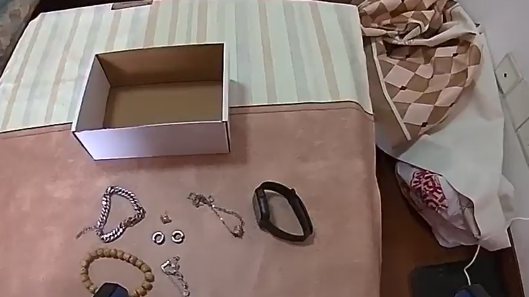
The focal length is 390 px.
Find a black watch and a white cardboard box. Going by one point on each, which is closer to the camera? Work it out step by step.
Black watch: pixel (260, 201), depth ~ 42.6 cm
White cardboard box: pixel (160, 100), depth ~ 48.7 cm
Depths: 42.6 < 48.7
Closer to the camera: black watch
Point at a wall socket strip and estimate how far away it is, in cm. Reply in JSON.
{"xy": [520, 103], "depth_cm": 76.6}
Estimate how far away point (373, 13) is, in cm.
86.8
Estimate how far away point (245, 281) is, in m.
0.401
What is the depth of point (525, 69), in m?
0.736
